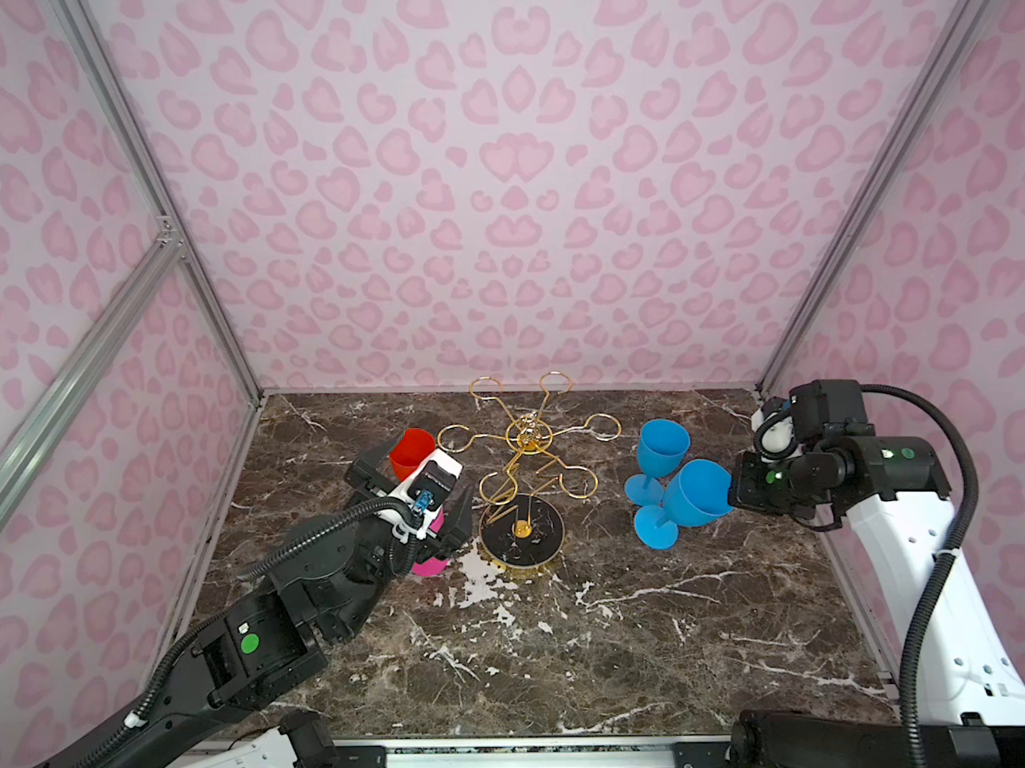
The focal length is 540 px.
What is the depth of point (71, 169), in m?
0.74
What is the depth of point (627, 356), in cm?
120.4
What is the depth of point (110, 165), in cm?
81.2
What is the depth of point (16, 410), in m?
0.66
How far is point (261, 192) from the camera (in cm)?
91.9
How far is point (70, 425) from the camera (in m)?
0.69
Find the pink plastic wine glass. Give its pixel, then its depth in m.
(432, 567), 0.951 m
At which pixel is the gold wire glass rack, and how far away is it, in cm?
(518, 528), 96.7 cm
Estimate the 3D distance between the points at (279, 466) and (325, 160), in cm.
58.4
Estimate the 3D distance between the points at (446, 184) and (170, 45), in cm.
43.0
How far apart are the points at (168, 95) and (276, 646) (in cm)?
83.5
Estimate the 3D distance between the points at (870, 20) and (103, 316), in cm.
116.3
